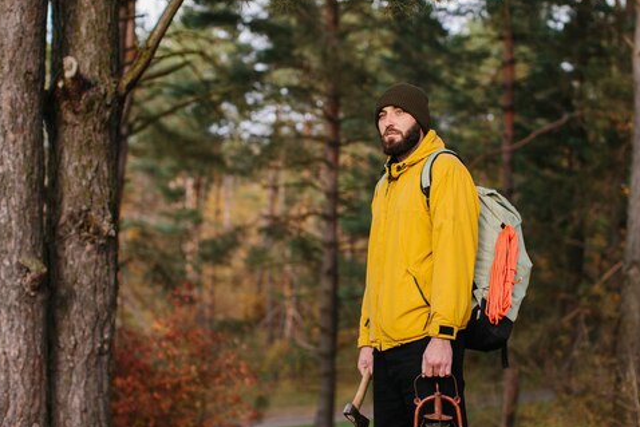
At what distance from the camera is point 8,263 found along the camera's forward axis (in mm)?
4527

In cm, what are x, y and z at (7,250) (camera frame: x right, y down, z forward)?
(-170, 20, 453)

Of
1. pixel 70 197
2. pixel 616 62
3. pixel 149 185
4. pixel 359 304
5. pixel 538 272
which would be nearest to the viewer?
pixel 70 197

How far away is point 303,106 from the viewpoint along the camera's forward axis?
51.2 ft

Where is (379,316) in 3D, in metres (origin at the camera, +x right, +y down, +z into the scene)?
(0.27, 0.47, 3.76)

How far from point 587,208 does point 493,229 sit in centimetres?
1179

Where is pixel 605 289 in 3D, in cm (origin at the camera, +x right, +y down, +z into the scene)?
(468, 125, 1323)

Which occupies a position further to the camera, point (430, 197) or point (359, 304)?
point (359, 304)

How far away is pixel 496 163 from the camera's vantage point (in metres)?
15.6

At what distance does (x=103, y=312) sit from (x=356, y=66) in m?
9.92

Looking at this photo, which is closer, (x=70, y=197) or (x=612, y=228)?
(x=70, y=197)

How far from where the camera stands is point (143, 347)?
9466 mm

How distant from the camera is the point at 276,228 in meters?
16.1

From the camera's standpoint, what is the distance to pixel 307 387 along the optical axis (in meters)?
29.0

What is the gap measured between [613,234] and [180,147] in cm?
743

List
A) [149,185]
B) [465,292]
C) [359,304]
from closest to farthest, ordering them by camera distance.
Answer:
1. [465,292]
2. [359,304]
3. [149,185]

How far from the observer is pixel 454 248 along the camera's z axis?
3.43m

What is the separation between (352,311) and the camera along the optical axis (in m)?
20.7

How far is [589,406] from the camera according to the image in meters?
10.3

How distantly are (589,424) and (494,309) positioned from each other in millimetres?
6462

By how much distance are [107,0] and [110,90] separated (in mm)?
546

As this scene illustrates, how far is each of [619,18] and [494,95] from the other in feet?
12.3

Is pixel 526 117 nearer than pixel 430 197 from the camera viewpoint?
No
